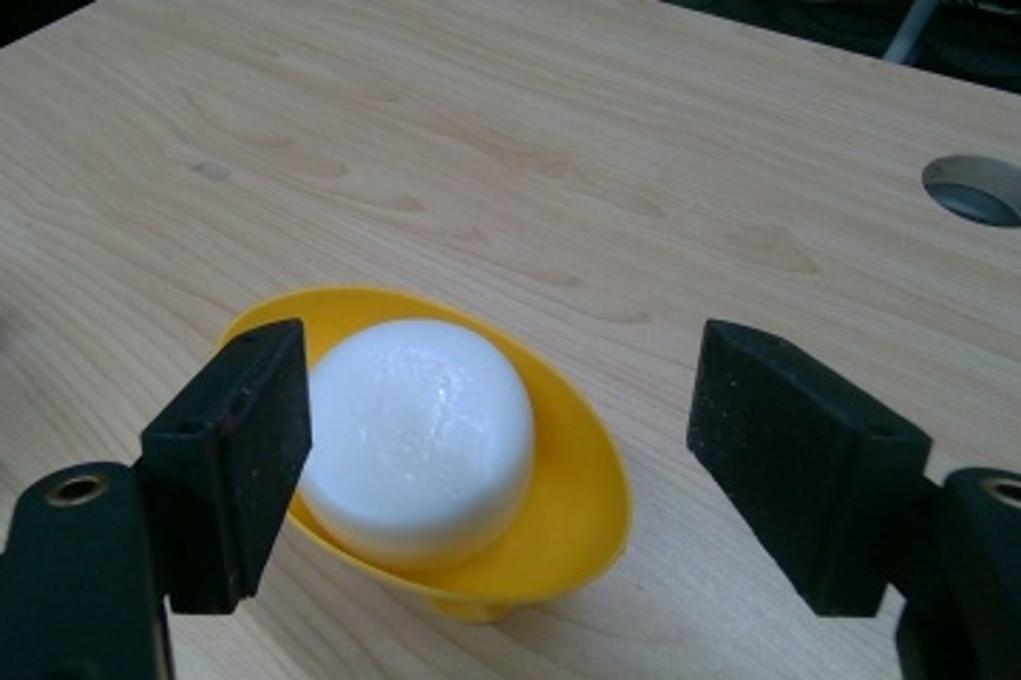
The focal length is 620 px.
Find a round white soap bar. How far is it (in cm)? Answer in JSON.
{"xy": [415, 477], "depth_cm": 14.7}
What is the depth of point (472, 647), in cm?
18.1
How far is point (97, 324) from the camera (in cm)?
26.4
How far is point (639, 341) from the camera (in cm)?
24.1
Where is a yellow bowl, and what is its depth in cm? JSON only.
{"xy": [562, 545], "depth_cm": 15.6}
